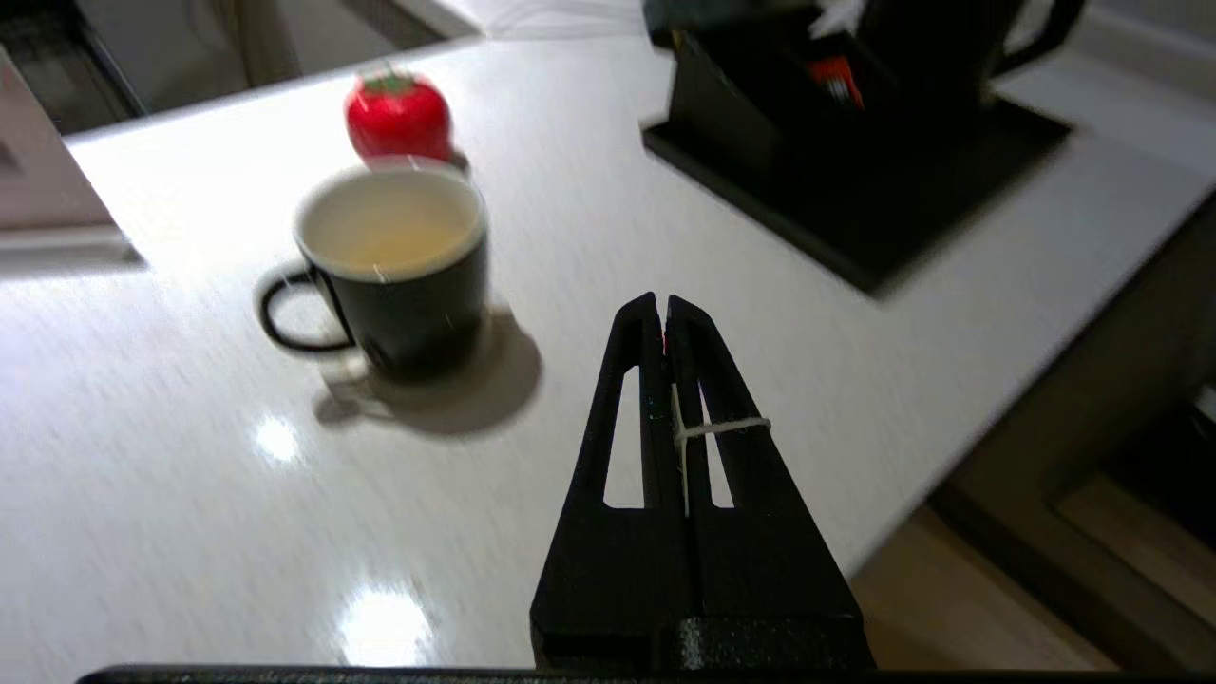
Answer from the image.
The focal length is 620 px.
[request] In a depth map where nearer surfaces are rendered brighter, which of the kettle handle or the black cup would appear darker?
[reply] the kettle handle
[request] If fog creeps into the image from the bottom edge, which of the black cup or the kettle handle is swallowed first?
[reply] the black cup
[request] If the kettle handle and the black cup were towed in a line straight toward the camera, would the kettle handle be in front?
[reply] no
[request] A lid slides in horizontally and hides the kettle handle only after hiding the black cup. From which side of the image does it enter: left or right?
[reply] left
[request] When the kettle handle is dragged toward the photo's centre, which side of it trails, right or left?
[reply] right
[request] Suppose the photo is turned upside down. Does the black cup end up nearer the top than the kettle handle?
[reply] yes
